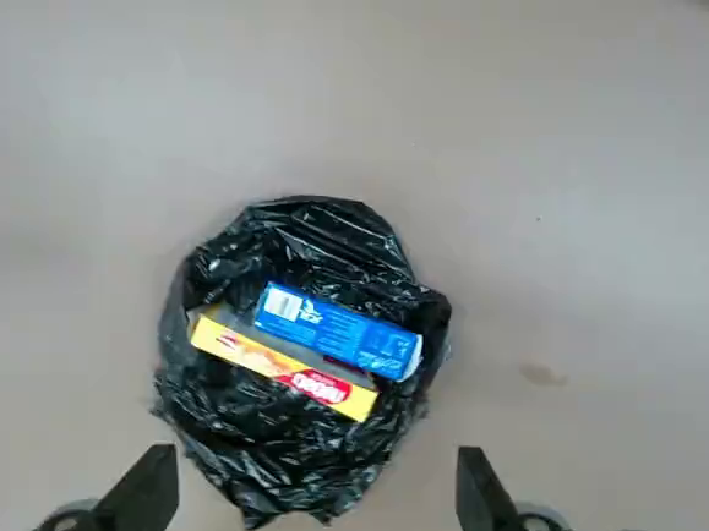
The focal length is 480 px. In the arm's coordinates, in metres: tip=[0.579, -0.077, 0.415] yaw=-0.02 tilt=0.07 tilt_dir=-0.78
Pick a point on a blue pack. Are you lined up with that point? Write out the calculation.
Blue pack: at (336, 327)
Spot straight below the gripper: (325, 284)
Error right in the picture ~ 0.011 m
Error up in the picture ~ -0.042 m
Picture right, in the arm's axes = (cos(yaw), sin(yaw)) = (cos(-0.02), sin(-0.02)) = (1.000, -0.020)
Picture up, in the arm's axes = (-sin(yaw), cos(yaw)) = (0.020, 1.000)
Move = error right * picture right + error up * picture up = 0.011 * (1.000, -0.020) + (-0.042) * (0.020, 1.000) = (0.010, -0.042) m
Goal = tip + move = (0.579, -0.077) + (0.010, -0.042) = (0.589, -0.119) m
Length of the move = sqrt(0.010**2 + (-0.042)**2) = 0.043 m
Lined up (within 0.02 m)? 0.043 >= 0.02, so no
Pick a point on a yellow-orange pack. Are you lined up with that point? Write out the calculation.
Yellow-orange pack: at (282, 367)
Spot straight below the gripper: (325, 284)
Error right in the picture ~ -0.045 m
Error up in the picture ~ -0.075 m
Picture right, in the arm's axes = (cos(yaw), sin(yaw)) = (cos(-0.02), sin(-0.02)) = (1.000, -0.020)
Picture up, in the arm's axes = (-sin(yaw), cos(yaw)) = (0.020, 1.000)
Move = error right * picture right + error up * picture up = -0.045 * (1.000, -0.020) + (-0.075) * (0.020, 1.000) = (-0.046, -0.074) m
Goal = tip + move = (0.579, -0.077) + (-0.046, -0.074) = (0.533, -0.151) m
Length of the move = sqrt((-0.046)**2 + (-0.074)**2) = 0.087 m
Lined up (within 0.02 m)? 0.087 >= 0.02, so no
